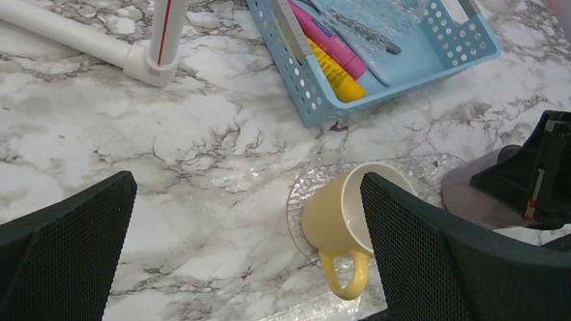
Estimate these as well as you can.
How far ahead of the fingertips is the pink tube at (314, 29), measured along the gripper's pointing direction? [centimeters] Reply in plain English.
The pink tube at (314, 29): 31.6 centimetres.
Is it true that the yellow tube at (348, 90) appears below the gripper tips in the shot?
No.
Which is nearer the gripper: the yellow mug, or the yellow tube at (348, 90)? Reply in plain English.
The yellow mug is nearer.
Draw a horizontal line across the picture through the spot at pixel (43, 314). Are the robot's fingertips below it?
No.
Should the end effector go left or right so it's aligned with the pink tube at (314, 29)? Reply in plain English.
Right, judging by the image.
